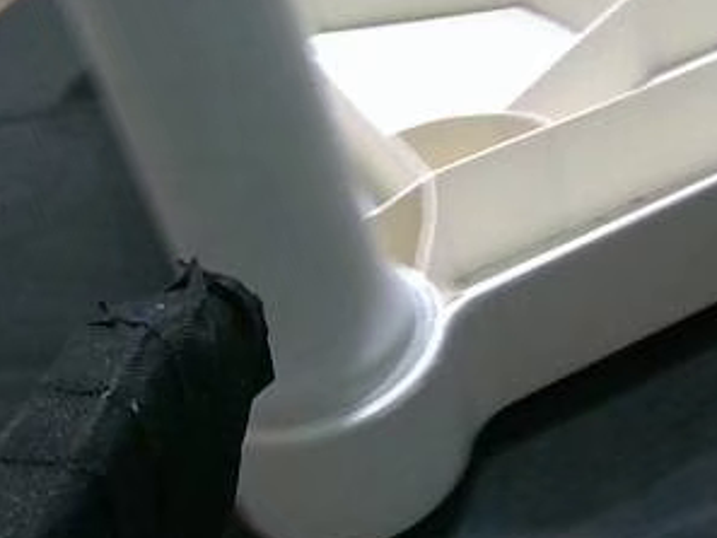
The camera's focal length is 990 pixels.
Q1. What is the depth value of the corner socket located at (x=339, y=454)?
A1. 6.9 in

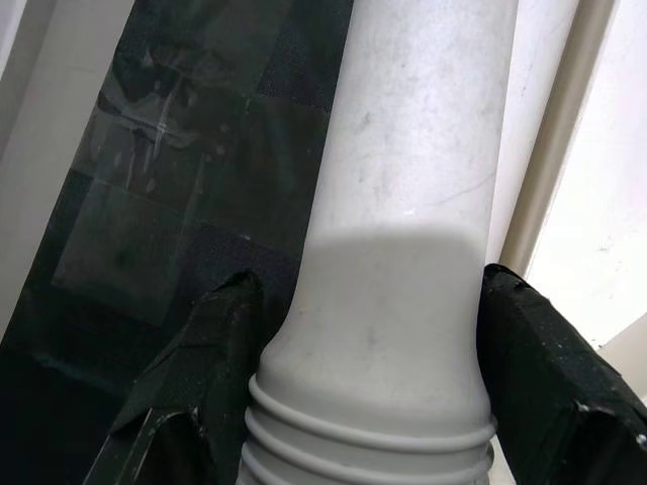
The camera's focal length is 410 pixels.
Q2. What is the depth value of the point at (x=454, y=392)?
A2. 2.9 in

